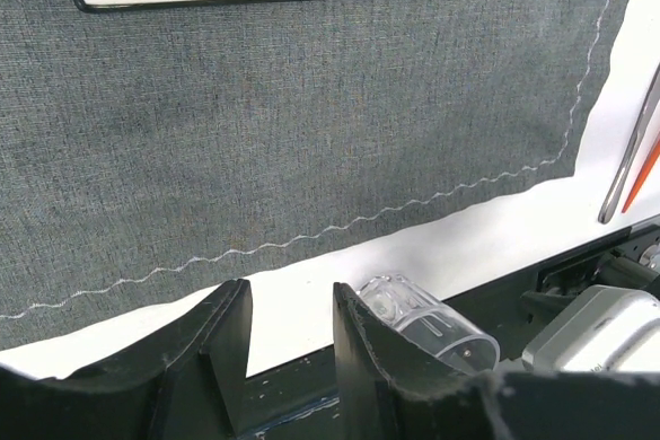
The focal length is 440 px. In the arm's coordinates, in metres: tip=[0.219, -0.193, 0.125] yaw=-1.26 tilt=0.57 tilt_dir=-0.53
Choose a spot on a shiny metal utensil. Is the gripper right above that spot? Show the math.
Shiny metal utensil: pixel (610, 202)
Where the gripper would land: (206, 172)
Gap right in the image: about 0.398 m
Gap up in the image: about -0.096 m
Image right, in the arm's axes = (cos(yaw), sin(yaw)) = (cos(-1.26), sin(-1.26)) = (0.306, -0.952)
Image up, in the arm's axes = (-sin(yaw), cos(yaw)) = (0.952, 0.306)
Move = gap right * image right + gap up * image up = 0.398 * (0.306, -0.952) + (-0.096) * (0.952, 0.306) = (0.030, -0.408) m
Goal = tip + move = (0.219, -0.193) + (0.030, -0.408) = (0.249, -0.601) m
Distance to move = sqrt(0.030^2 + (-0.408)^2) = 0.409 m
Lined up (within 0.02 m)? 0.409 >= 0.02, so no
